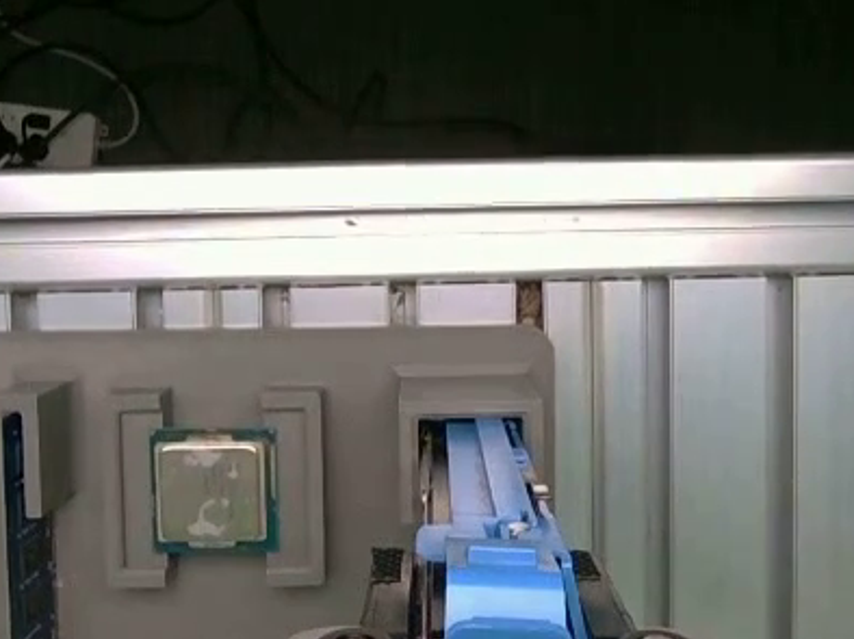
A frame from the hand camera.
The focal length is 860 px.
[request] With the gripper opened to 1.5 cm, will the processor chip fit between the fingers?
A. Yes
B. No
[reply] B. No
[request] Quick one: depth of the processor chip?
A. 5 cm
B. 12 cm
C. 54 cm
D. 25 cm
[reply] D. 25 cm
